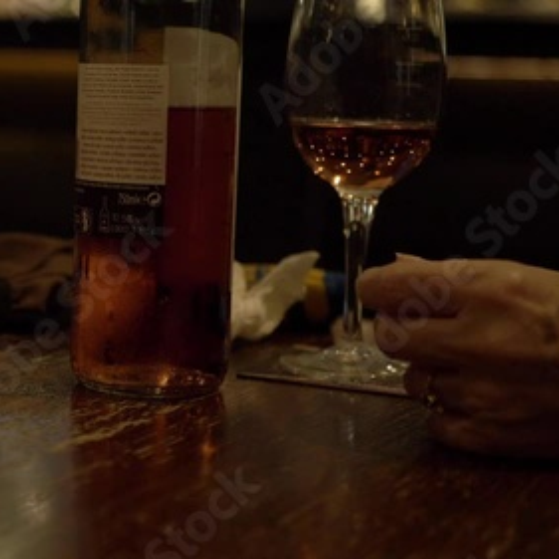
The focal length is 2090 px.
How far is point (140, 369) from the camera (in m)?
0.932
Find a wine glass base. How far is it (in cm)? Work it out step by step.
Location: (345, 365)
Edge pixels: (279, 361), (406, 365)
Span in pixels = √((406 - 279)² + (365 - 361)²) = 127 px
True span ≈ 6.2 cm
Depth = focal length · true span / span in pixels = 2090 · 6.2 / 127 = 102.0 cm
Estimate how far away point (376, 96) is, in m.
0.989
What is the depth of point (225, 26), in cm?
93.3
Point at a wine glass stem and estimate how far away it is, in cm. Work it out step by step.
Location: (355, 259)
Edge pixels: (351, 343), (359, 197)
Span in pixels = √((359 - 351)² + (343 - 197)²) = 146 px
True span ≈ 7.1 cm
Depth = focal length · true span / span in pixels = 2090 · 7.1 / 146 = 101.6 cm
